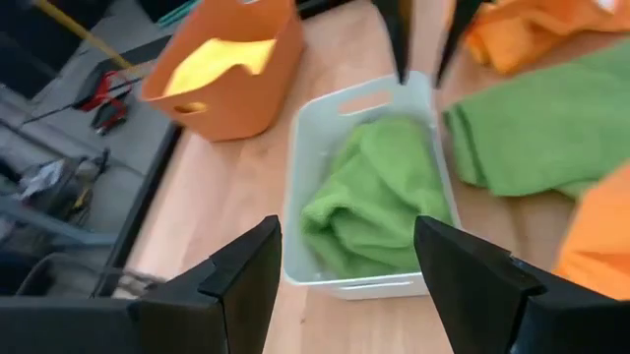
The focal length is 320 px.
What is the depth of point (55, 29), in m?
4.944
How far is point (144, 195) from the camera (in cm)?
51.9
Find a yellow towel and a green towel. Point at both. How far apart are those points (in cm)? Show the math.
Yellow towel: pixel (220, 54), depth ~ 51.5 cm
Green towel: pixel (381, 188), depth ~ 28.3 cm
Offset across the image ~ 30.1 cm
Depth offset = 51.5 - 28.3 = 23.2 cm
Straight-line distance = sqrt(offset across the image**2 + depth offset**2) = sqrt(30.1**2 + 23.2**2) = 38.0 cm
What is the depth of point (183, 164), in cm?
54.3
